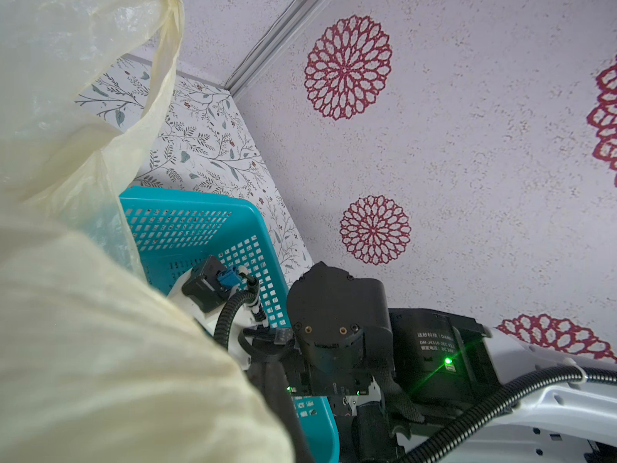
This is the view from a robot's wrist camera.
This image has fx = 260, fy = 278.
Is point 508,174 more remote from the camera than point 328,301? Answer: yes
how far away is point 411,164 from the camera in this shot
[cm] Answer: 63.5 centimetres
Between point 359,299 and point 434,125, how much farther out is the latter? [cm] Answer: 42.5 centimetres
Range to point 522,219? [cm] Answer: 58.3 centimetres
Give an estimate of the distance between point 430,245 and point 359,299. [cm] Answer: 53.6 centimetres
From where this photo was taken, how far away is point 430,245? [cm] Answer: 65.4 centimetres
